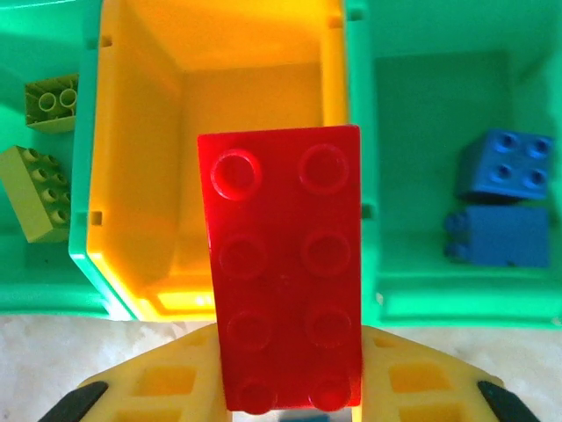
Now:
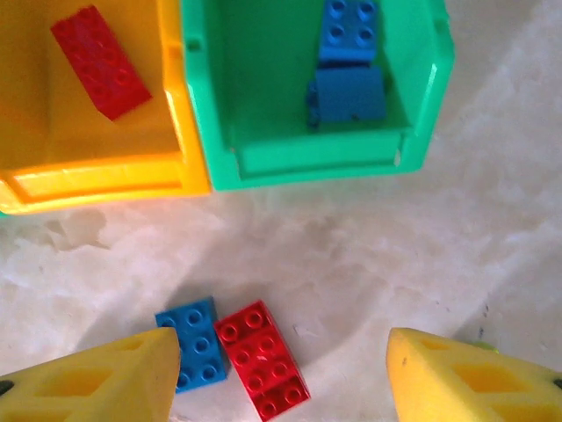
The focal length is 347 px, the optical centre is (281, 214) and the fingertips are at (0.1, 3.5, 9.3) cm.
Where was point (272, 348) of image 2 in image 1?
out of view
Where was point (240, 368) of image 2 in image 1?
out of view
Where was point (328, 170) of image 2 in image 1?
[477, 320]
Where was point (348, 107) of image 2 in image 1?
[505, 253]
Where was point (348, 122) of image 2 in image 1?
[501, 267]
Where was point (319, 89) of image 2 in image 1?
[472, 229]
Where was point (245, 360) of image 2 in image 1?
out of view
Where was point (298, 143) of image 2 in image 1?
[449, 294]
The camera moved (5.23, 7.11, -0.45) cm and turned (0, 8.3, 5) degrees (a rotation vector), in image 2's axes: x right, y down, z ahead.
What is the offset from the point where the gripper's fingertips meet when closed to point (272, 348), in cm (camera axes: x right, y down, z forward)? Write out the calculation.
In image 1: out of view, so can't triangulate
Depth by eye ≈ 19.6 cm
Right of the camera = (x - centre x) * depth / focal length = (272 - 281) * 19.6 / 347 = -0.5 cm
Down from the camera = (y - centre y) * depth / focal length = (348 - 214) * 19.6 / 347 = 7.6 cm
From the fingertips = (right, down, depth) - fingertips = (-0.5, 7.6, 19.6) - (0.1, 3.5, 9.3) = (-0.6, 4.1, 10.3) cm
Between the fingers? no
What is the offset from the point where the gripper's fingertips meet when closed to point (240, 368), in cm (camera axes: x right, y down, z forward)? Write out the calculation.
In image 1: out of view, so can't triangulate
Depth by eye ≈ 19.8 cm
Right of the camera = (x - centre x) * depth / focal length = (240 - 281) * 19.8 / 347 = -2.3 cm
Down from the camera = (y - centre y) * depth / focal length = (368 - 214) * 19.8 / 347 = 8.8 cm
From the fingertips = (right, down, depth) - fingertips = (-2.3, 8.8, 19.8) - (0.1, 3.5, 9.3) = (-2.4, 5.3, 10.5) cm
Between the fingers? no
